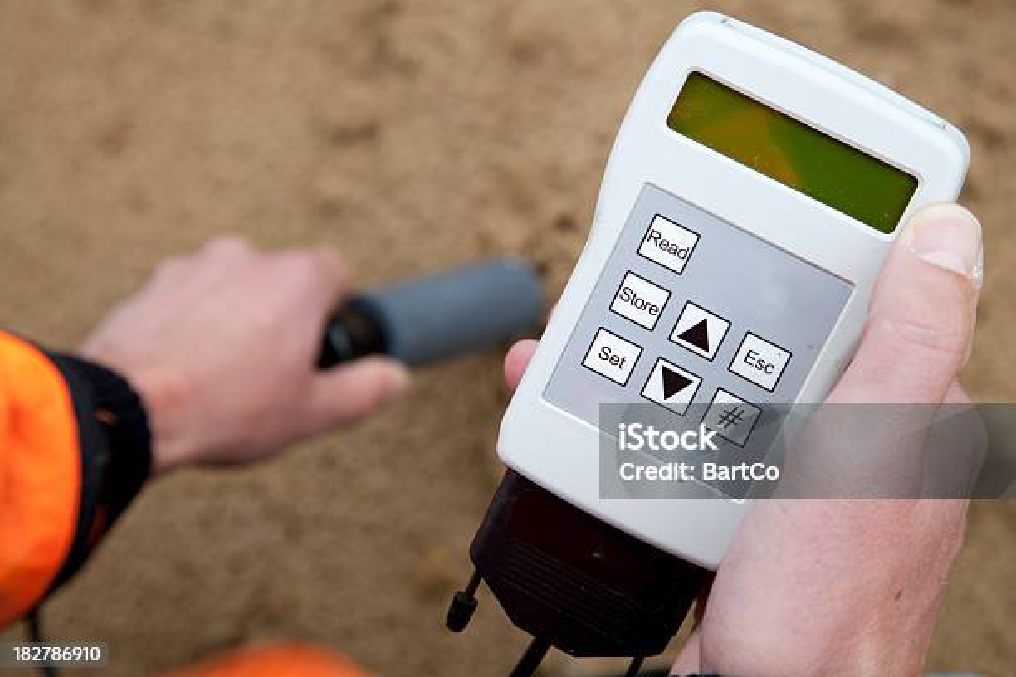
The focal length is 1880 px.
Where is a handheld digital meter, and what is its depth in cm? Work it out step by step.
Position in the image: (699, 316)
Edges: (535, 634), (829, 62)
Size in pixels = sqrt((829 - 535)^2 + (634 - 62)^2) = 643 px
Real size ≈ 16.6 cm
Depth = focal length * real size / size in pixels = 1880 * 16.6 / 643 = 48.5 cm
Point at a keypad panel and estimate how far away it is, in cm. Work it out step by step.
Position in the image: (696, 324)
Edges: (566, 347), (849, 297)
Size in pixels = sqrt((849 - 566)^2 + (347 - 297)^2) = 287 px
Real size ≈ 7.5 cm
Depth = focal length * real size / size in pixels = 1880 * 7.5 / 287 = 49.1 cm
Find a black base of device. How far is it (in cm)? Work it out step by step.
Position in the image: (575, 576)
Edges: (475, 540), (681, 619)
Size in pixels = sqrt((681 - 475)^2 + (619 - 540)^2) = 221 px
Real size ≈ 5.8 cm
Depth = focal length * real size / size in pixels = 1880 * 5.8 / 221 = 49.3 cm
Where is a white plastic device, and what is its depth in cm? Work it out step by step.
Position in the image: (742, 211)
Edges: (568, 500), (837, 67)
Size in pixels = sqrt((837 - 568)^2 + (500 - 67)^2) = 510 px
Real size ≈ 13.1 cm
Depth = focal length * real size / size in pixels = 1880 * 13.1 / 510 = 48.3 cm
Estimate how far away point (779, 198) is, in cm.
48.0
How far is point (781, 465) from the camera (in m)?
0.485
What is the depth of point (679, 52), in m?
0.481
